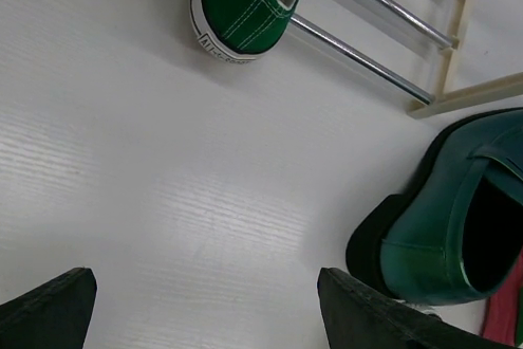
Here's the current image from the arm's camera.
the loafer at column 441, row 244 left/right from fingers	17 cm to the right
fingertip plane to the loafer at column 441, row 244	10 cm
